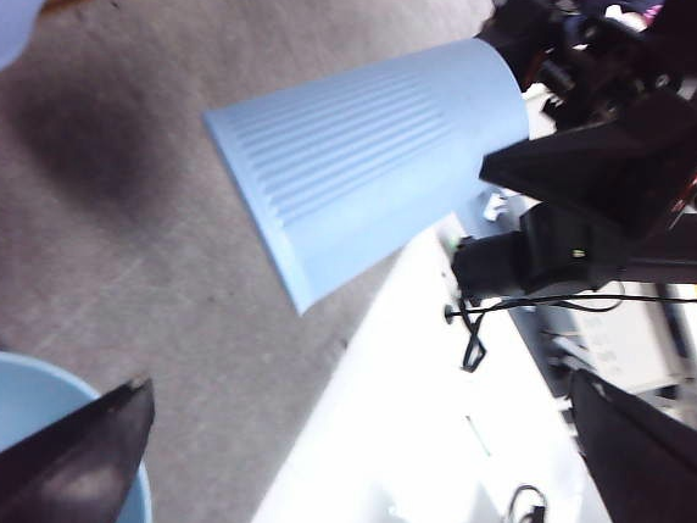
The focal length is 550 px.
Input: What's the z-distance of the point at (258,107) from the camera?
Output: The depth is 175 millimeters.
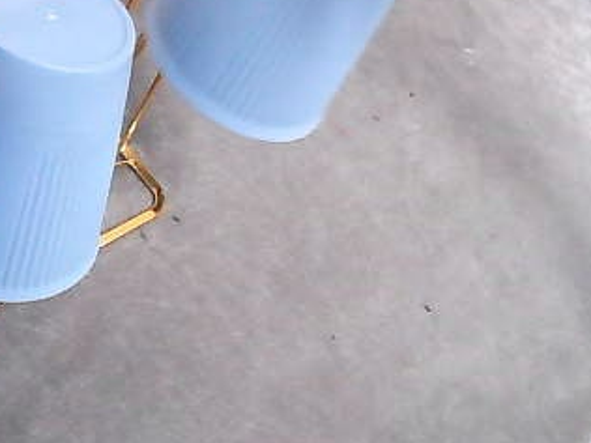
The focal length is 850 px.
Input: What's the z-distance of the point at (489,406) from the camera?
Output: The depth is 497 millimeters.
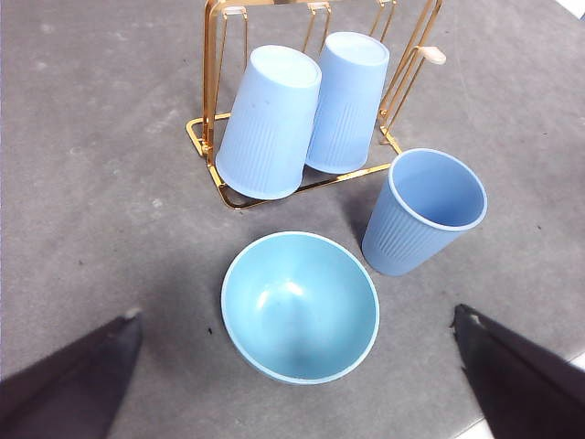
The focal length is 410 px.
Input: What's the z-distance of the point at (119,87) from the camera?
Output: The depth is 472 millimeters.
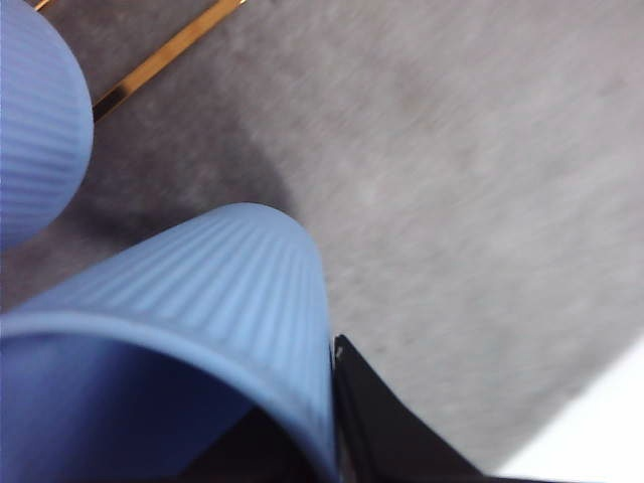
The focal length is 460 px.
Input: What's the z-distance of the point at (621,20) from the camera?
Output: The depth is 218 millimeters.
